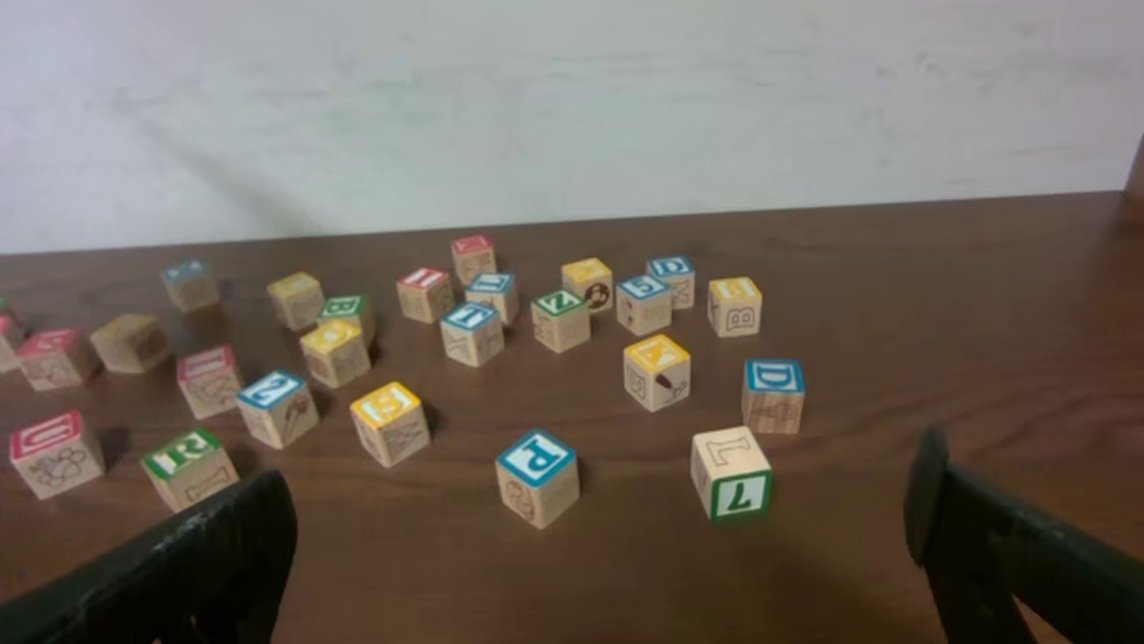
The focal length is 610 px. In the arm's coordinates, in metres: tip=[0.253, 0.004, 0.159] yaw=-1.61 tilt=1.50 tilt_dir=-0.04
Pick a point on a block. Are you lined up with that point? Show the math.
Block: at (537, 464)
Spot straight below the gripper: below the image
Error right in the image ≈ -0.039 m
Error up in the image ≈ 0.155 m
Image right, in the arm's axes = (cos(yaw), sin(yaw)) = (cos(-1.61), sin(-1.61)) = (-0.039, -0.999)
Image up, in the arm's axes = (-sin(yaw), cos(yaw)) = (0.999, -0.039)
Move = error right * image right + error up * image up = -0.039 * (-0.039, -0.999) + 0.155 * (0.999, -0.039) = (0.156, 0.033) m
Target = tip + move = (0.253, 0.004) + (0.156, 0.033) = (0.409, 0.037) m
Length of the move = sqrt(0.156^2 + 0.033^2) = 0.159 m
Lined up (within 0.02 m)? 0.159 >= 0.02, so no
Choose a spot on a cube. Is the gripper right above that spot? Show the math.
Cube: at (729, 466)
Spot straight below the gripper: below the image
Error right in the image ≈ 0.052 m
Error up in the image ≈ 0.151 m
Image right, in the arm's axes = (cos(yaw), sin(yaw)) = (cos(-1.61), sin(-1.61)) = (-0.039, -0.999)
Image up, in the arm's axes = (-sin(yaw), cos(yaw)) = (0.999, -0.039)
Move = error right * image right + error up * image up = 0.052 * (-0.039, -0.999) + 0.151 * (0.999, -0.039) = (0.149, -0.058) m
Target = tip + move = (0.253, 0.004) + (0.149, -0.058) = (0.402, -0.054) m
Length of the move = sqrt(0.149^2 + (-0.058)^2) = 0.160 m
Lined up (within 0.02 m)? 0.160 >= 0.02, so no
